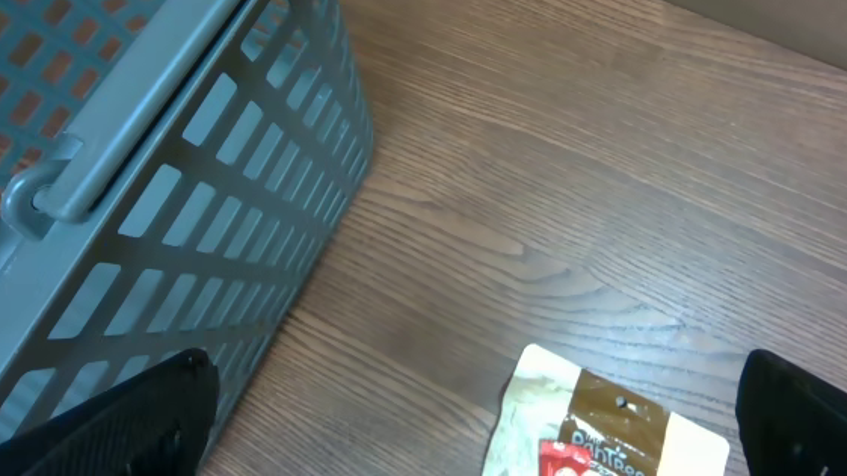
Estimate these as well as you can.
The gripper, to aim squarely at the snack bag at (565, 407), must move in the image down.
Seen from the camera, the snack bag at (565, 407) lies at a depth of 35.0cm.
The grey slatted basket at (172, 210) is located 13.7cm from the end effector's fingertips.
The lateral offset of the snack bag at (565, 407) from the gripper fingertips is 6.7cm right.
